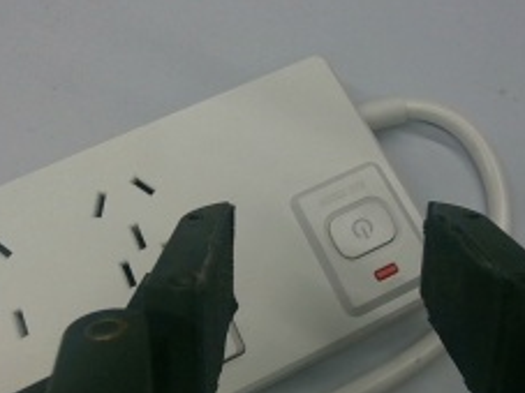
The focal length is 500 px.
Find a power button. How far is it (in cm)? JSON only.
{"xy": [361, 225], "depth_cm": 14.2}
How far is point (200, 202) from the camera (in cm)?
14.8
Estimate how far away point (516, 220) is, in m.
0.170
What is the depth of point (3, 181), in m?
0.178
